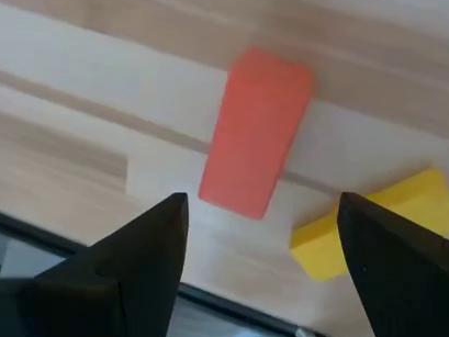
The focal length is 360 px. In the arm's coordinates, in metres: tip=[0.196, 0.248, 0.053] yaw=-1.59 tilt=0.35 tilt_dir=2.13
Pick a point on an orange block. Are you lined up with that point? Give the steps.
Orange block: pixel (255, 134)
Spot straight below the gripper: (284, 155)
Offset right in the picture ≈ -0.011 m
Offset up in the picture ≈ 0.008 m
Picture right, in the arm's axes = (cos(yaw), sin(yaw)) = (cos(-1.59), sin(-1.59)) = (-0.019, -1.000)
Picture up, in the arm's axes = (-sin(yaw), cos(yaw)) = (1.000, -0.019)
Move = offset right × picture right + offset up × picture up = -0.011 × (-0.019, -1.000) + 0.008 × (1.000, -0.019) = (0.008, 0.011) m
Target = tip + move = (0.196, 0.248) + (0.008, 0.011) = (0.204, 0.259) m
Length of the move = √(0.008² + 0.011²) = 0.014 m
Lined up (within 0.02 m)? 0.014 < 0.02, so yes
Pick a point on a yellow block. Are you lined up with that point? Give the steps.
Yellow block: pixel (416, 202)
Spot straight below the gripper: (284, 155)
Offset right in the picture ≈ 0.058 m
Offset up in the picture ≈ -0.027 m
Picture right, in the arm's axes = (cos(yaw), sin(yaw)) = (cos(-1.59), sin(-1.59)) = (-0.019, -1.000)
Picture up, in the arm's axes = (-sin(yaw), cos(yaw)) = (1.000, -0.019)
Move = offset right × picture right + offset up × picture up = 0.058 × (-0.019, -1.000) + (-0.027) × (1.000, -0.019) = (-0.028, -0.057) m
Target = tip + move = (0.196, 0.248) + (-0.028, -0.057) = (0.168, 0.191) m
Length of the move = √((-0.028)² + (-0.057)²) = 0.064 m
Lined up (within 0.02 m)? 0.064 ≥ 0.02, so no
